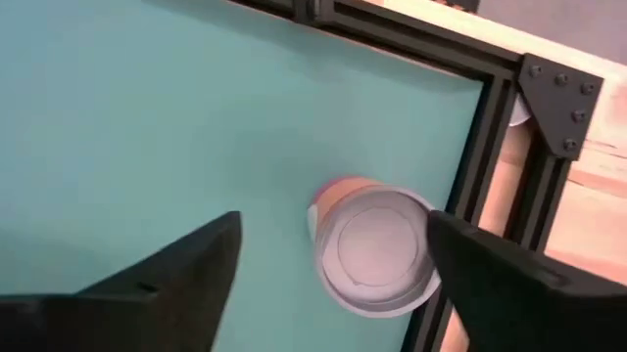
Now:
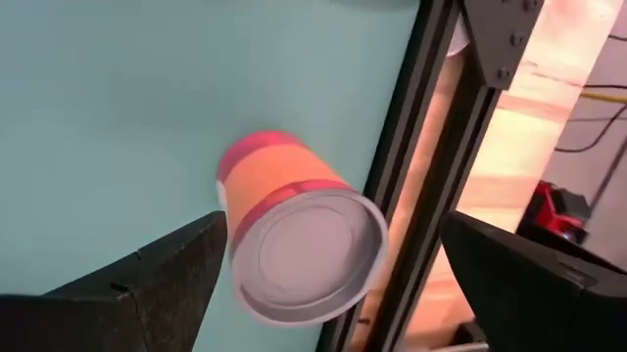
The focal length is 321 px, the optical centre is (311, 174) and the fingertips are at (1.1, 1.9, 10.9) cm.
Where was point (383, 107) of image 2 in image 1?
[453, 165]
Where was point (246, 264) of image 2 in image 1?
[327, 256]
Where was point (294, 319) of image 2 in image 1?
[372, 310]
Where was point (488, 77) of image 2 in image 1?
[554, 147]
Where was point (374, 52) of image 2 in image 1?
[444, 121]
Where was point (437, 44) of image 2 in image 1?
[499, 117]
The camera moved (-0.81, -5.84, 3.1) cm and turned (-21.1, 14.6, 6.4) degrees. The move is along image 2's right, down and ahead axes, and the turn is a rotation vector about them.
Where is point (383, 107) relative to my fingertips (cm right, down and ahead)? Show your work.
Same point in image 1: (453, 165)
Lens distortion: small
Corrected for the turn = (453, 165) rotated by (21.1, -14.6, -6.4) degrees = (362, 33)
Parallax in y = 33 - 107 = -74 px
Pixels from centre = 33 - 174 = -141 px
Depth = (focal length * move down - pixels from centre * move ahead) / parallax = (321 * (-5.84) - (-141) * 3.1) / (-74) = (-1874.64 - (-437.1)) / (-74) = -1437.54 / (-74) = 19.4 cm
Right of the camera = (x - centre x) * depth / focal length = (383 - 311) * 19.4 / 321 = 4.4 cm
Down from the camera = (y - centre y) * depth / focal length = (107 - 174) * 19.4 / 321 = -4.0 cm
Offset = (right, down, depth) - fingertips = (4.4, -4.0, 19.4) - (1.1, 1.9, 10.9) = (3.3, -5.9, 8.5) cm
Would the fingertips close on that exact spot? no
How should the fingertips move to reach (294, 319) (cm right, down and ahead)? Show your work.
Same point in image 1: (372, 310)
Lens distortion: small
Corrected for the turn = (372, 310) rotated by (21.1, -14.6, -6.4) degrees = (294, 180)
Parallax in y = 180 - 319 = -139 px
Pixels from centre = 180 - 174 = 6 px
Depth = (focal length * move down - pixels from centre * move ahead) / parallax = (321 * (-5.84) - 6 * 3.1) / (-139) = (-1874.64 - 18.6) / (-139) = -1893.24 / (-139) = 13.6 cm
Right of the camera = (x - centre x) * depth / focal length = (294 - 311) * 13.6 / 321 = -0.7 cm
Down from the camera = (y - centre y) * depth / focal length = (319 - 174) * 13.6 / 321 = 6.1 cm
Offset = (right, down, depth) - fingertips = (-0.7, 6.1, 13.6) - (1.1, 1.9, 10.9) = (-1.8, 4.2, 2.7) cm
Would the fingertips close on that exact spot? no
